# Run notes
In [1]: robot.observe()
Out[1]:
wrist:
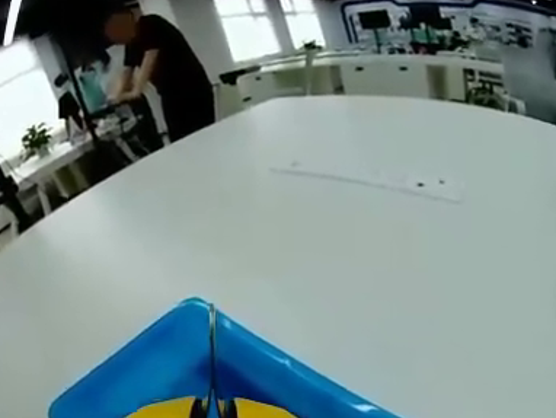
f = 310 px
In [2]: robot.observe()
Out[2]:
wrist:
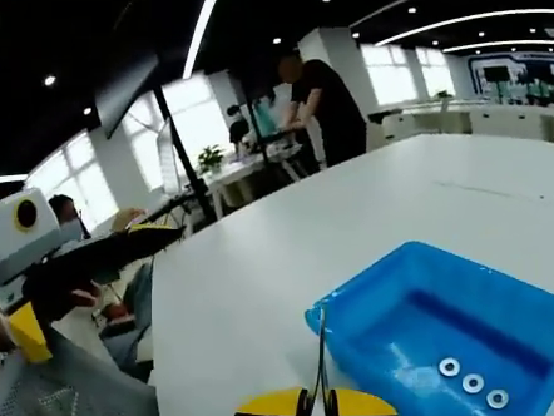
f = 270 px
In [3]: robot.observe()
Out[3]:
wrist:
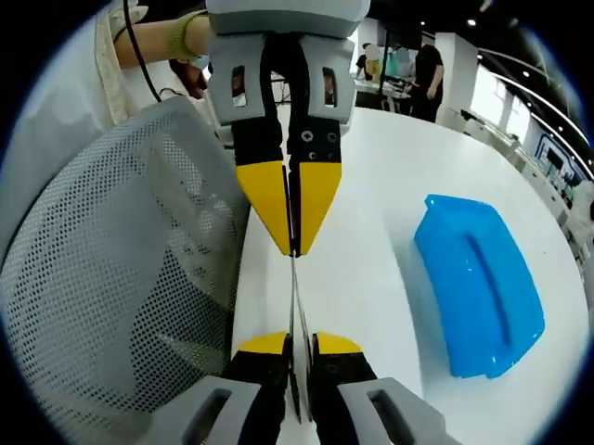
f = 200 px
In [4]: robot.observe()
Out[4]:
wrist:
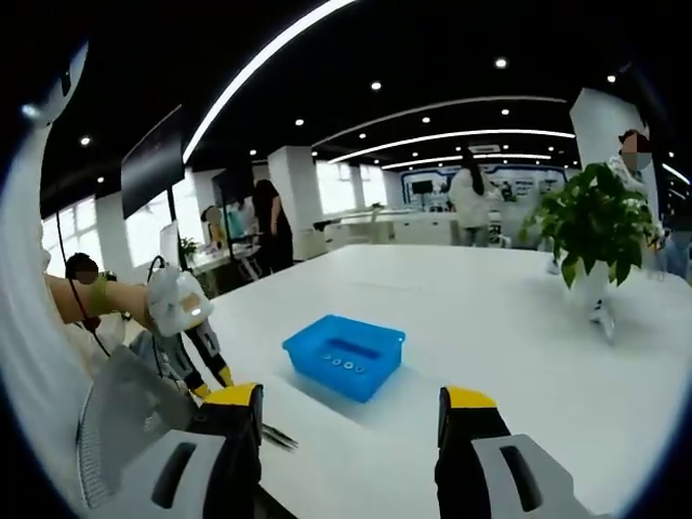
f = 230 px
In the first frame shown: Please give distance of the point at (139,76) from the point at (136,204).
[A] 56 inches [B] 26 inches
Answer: [A] 56 inches
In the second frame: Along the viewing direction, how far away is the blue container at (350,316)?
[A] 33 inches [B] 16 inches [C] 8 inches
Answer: [C] 8 inches
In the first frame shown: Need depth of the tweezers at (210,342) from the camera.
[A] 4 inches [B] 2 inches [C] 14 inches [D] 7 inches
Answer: [D] 7 inches
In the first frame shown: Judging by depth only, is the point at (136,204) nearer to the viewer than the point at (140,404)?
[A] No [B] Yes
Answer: [A] No
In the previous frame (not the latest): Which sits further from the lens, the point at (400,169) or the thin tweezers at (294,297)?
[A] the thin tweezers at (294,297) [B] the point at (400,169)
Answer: [B] the point at (400,169)
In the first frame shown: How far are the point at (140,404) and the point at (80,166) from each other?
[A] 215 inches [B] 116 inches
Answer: [B] 116 inches
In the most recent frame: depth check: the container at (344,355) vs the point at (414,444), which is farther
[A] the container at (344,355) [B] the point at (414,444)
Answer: [A] the container at (344,355)
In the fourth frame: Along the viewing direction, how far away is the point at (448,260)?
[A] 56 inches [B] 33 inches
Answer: [B] 33 inches
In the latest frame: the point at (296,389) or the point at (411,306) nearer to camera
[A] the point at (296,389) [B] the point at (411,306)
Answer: [A] the point at (296,389)
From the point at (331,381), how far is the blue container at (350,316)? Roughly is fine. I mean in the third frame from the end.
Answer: 2 inches
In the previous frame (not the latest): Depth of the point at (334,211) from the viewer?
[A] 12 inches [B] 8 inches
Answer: [B] 8 inches
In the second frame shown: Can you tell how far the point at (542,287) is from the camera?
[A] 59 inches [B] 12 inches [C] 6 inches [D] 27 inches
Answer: [C] 6 inches
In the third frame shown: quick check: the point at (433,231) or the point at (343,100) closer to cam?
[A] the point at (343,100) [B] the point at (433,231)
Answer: [A] the point at (343,100)
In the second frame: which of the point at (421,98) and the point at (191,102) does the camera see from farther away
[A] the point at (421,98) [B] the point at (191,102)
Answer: [A] the point at (421,98)
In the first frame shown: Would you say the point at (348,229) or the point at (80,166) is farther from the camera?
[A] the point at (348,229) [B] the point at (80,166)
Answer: [B] the point at (80,166)
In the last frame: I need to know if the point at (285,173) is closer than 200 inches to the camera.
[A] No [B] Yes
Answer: [B] Yes
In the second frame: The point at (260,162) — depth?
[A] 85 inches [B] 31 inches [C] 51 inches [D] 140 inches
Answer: [A] 85 inches
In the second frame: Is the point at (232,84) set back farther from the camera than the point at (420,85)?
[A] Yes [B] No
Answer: [B] No
